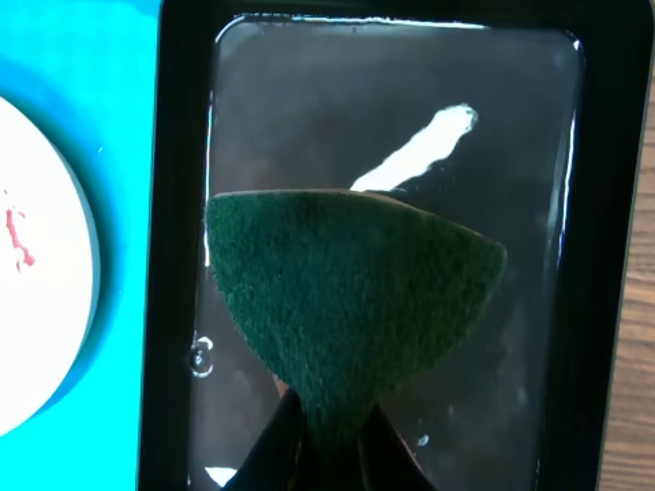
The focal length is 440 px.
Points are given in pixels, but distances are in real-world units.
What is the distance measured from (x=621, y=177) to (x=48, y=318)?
26.9cm

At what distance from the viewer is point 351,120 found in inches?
8.22

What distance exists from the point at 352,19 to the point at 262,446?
19.5cm

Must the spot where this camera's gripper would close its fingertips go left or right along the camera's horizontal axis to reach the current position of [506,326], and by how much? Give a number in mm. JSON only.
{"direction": "right", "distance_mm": 85}

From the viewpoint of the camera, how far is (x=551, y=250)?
0.203 meters

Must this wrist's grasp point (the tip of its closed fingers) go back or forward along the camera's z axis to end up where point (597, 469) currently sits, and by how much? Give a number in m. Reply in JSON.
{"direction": "forward", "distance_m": 0.073}

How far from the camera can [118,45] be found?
21.7cm

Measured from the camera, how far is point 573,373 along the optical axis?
0.625 feet

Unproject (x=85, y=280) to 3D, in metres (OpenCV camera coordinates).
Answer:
(-0.120, 0.017, 0.218)

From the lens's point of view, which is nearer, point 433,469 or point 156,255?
point 156,255

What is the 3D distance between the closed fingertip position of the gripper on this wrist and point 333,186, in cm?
13.2

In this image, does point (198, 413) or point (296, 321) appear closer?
point (296, 321)

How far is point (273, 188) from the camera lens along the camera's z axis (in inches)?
8.42

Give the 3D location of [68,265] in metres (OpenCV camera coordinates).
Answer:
(-0.129, 0.010, 0.220)

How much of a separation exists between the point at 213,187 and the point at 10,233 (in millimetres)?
110

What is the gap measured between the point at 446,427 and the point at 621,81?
0.553ft

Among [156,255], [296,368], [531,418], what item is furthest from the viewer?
[531,418]

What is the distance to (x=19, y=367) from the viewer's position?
0.753ft

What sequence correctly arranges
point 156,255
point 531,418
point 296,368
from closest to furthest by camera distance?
point 296,368 → point 156,255 → point 531,418

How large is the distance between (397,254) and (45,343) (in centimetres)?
22.1

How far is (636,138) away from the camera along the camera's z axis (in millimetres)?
159

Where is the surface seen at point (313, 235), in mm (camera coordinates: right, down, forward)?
(-3, -2, 78)

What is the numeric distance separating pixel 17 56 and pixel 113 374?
6.70 inches

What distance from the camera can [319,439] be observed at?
0.074m

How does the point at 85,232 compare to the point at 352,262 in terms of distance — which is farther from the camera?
the point at 85,232

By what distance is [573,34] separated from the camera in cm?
19.2

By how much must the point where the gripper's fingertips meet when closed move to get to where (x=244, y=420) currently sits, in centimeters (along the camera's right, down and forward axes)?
(-4.2, 5.4, 12.9)
